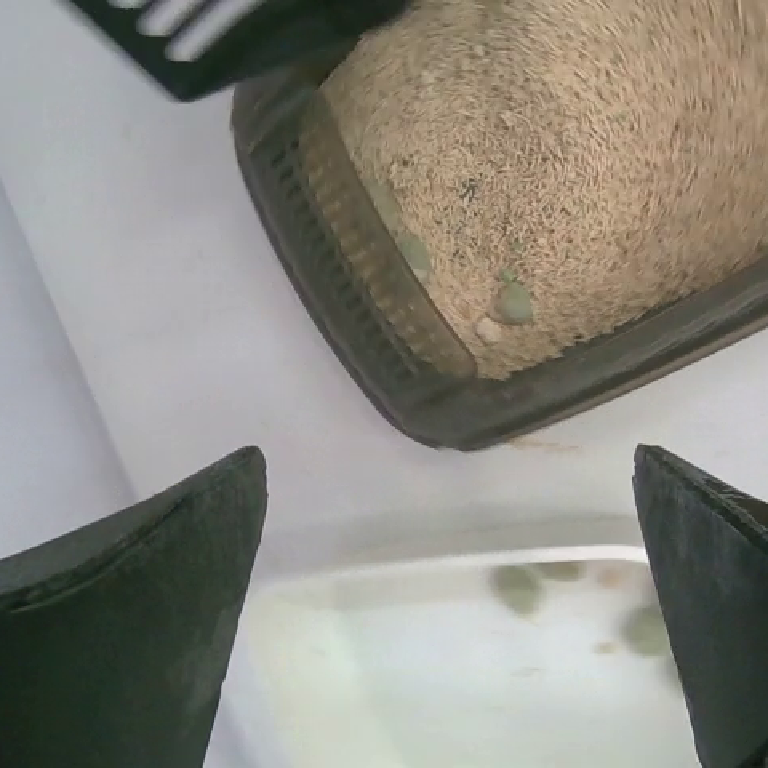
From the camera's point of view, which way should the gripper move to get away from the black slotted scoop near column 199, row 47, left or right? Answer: right
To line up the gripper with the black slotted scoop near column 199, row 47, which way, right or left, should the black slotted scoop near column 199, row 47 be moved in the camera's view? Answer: right
